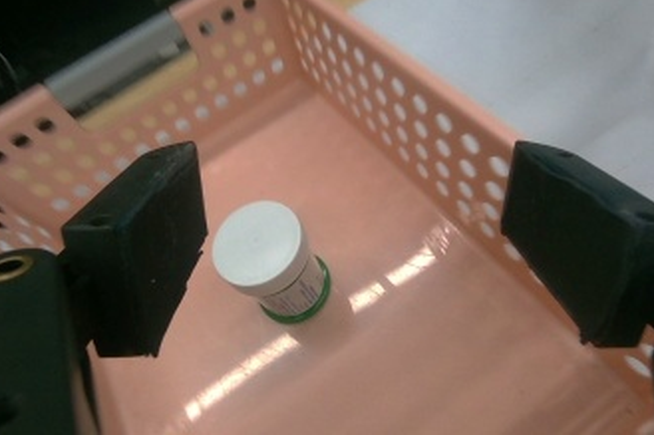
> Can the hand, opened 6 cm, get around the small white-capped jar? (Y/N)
Y.
